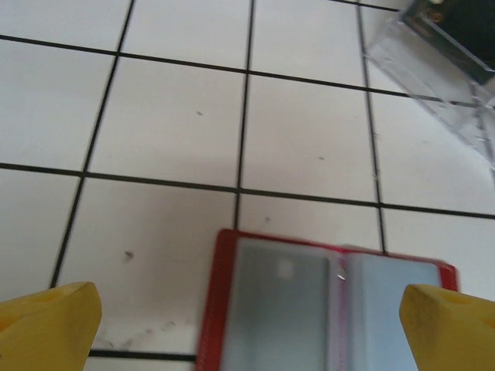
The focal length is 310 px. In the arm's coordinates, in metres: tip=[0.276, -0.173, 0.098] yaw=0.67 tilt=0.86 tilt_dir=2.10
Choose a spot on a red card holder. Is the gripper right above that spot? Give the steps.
Red card holder: at (308, 301)
Spot straight below the gripper: (223, 304)
Error right in the picture ≈ 0.050 m
Error up in the picture ≈ 0.002 m
Picture right, in the arm's axes = (cos(yaw), sin(yaw)) = (cos(0.67), sin(0.67)) = (0.784, 0.621)
Picture up, in the arm's axes = (-sin(yaw), cos(yaw)) = (-0.621, 0.784)
Move = error right · picture right + error up · picture up = 0.050 · (0.784, 0.621) + 0.002 · (-0.621, 0.784) = (0.038, 0.033) m
Target = tip + move = (0.276, -0.173) + (0.038, 0.033) = (0.314, -0.140) m
Distance to move = √(0.038² + 0.033²) = 0.050 m
Lined up (within 0.02 m)? 0.050 ≥ 0.02, so no
